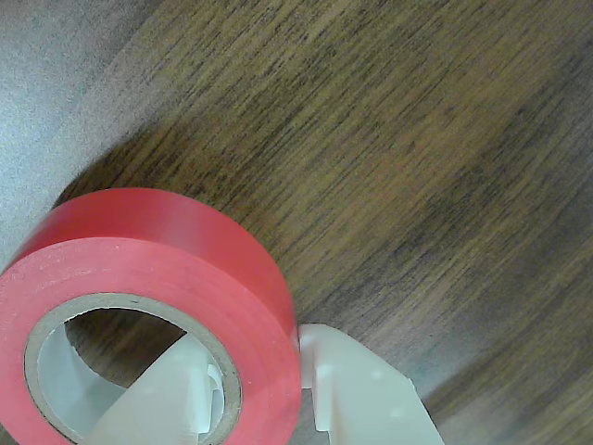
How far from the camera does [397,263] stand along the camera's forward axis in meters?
0.126

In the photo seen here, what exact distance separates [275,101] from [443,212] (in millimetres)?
103

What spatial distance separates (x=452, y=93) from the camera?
0.109m

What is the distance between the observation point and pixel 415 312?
0.133 m

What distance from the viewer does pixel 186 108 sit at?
0.102 metres

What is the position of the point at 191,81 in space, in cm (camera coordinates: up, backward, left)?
(6.2, -10.0, 4.3)

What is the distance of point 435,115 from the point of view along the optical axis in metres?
0.111

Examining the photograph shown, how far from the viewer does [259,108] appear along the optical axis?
0.342 ft

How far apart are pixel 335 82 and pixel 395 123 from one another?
0.113 ft

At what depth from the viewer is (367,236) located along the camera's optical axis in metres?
0.121

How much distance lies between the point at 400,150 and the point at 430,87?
1.23 inches

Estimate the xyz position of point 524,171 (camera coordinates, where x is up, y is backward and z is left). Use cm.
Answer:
(2.7, -12.0, -12.6)

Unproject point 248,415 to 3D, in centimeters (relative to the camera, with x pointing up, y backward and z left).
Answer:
(-8.2, -9.7, 1.8)

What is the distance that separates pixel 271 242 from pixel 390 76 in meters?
0.097

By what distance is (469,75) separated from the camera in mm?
108

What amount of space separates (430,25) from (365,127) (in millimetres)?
53

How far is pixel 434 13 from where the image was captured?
0.101 meters

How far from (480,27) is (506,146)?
2.28 inches
